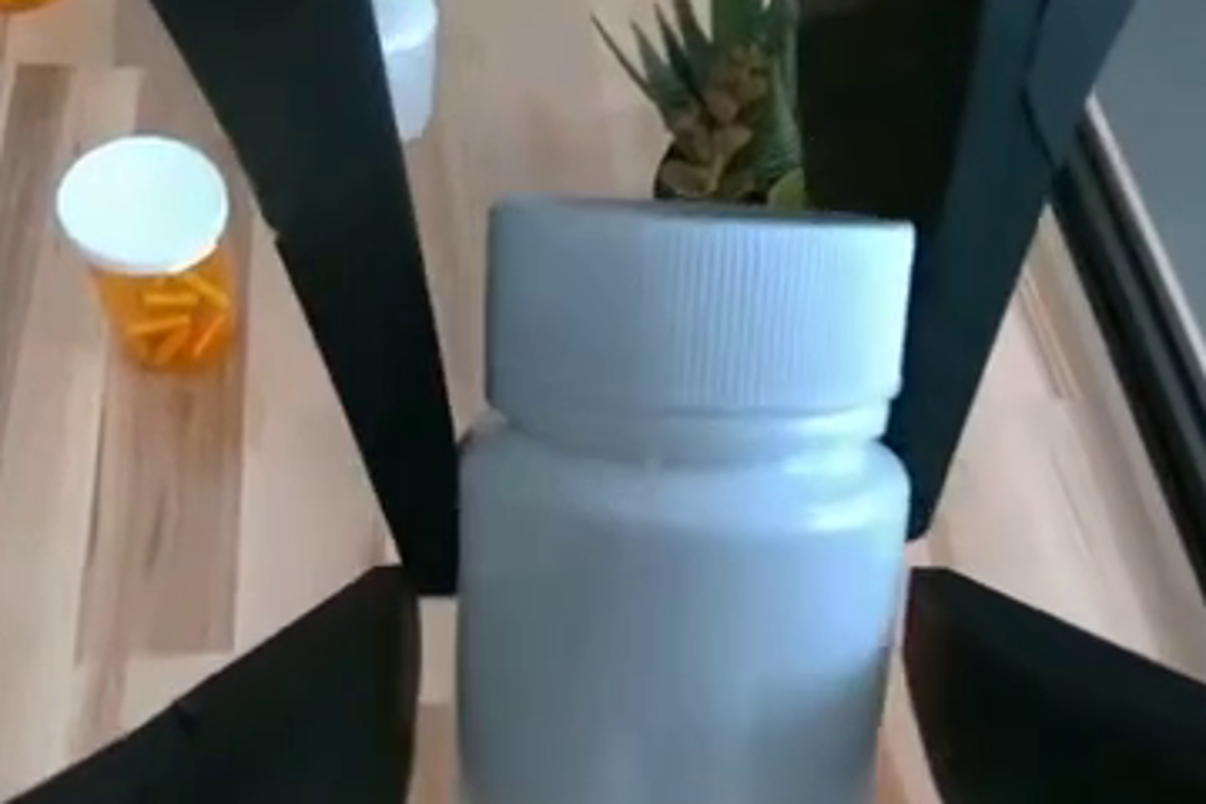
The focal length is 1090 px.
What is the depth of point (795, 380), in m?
0.079
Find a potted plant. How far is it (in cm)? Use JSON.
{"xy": [708, 65], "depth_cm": 33.0}
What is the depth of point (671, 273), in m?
0.077
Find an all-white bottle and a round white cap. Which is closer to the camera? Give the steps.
All-white bottle: at (678, 474), depth ≈ 7.9 cm
Round white cap: at (142, 195), depth ≈ 30.3 cm
Compare the depths: 7.9 < 30.3
Closer: all-white bottle
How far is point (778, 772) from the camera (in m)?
0.084
